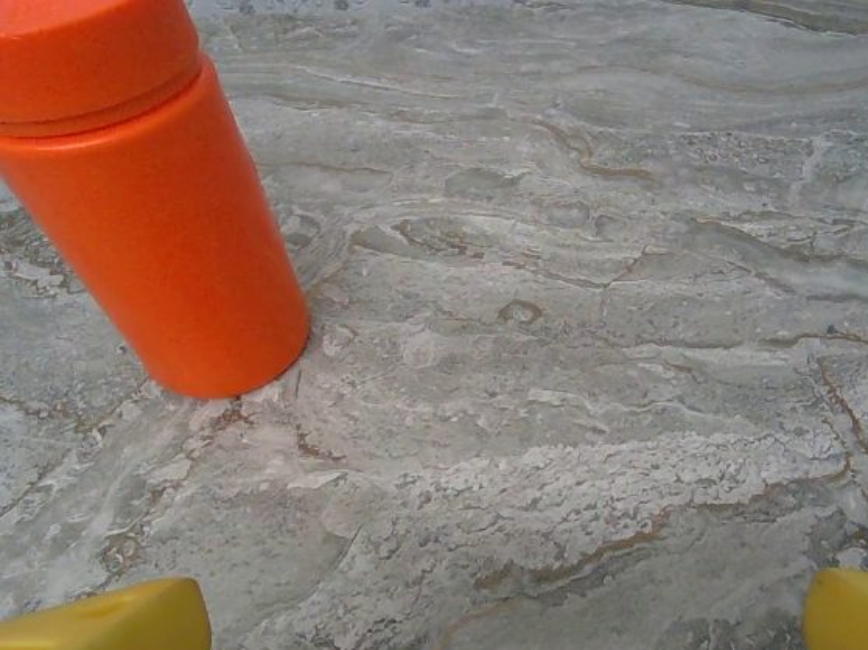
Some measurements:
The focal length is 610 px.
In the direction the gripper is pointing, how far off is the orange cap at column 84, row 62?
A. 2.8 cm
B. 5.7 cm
B
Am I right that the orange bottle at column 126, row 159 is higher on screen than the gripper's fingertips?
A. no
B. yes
B
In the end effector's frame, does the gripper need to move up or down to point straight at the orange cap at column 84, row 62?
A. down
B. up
B
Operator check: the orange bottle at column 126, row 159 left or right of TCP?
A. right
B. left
B
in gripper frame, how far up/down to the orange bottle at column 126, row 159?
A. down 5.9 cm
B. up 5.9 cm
B
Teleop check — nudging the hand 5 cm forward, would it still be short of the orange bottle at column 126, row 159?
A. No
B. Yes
B
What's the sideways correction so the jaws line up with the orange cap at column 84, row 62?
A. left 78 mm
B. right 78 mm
A
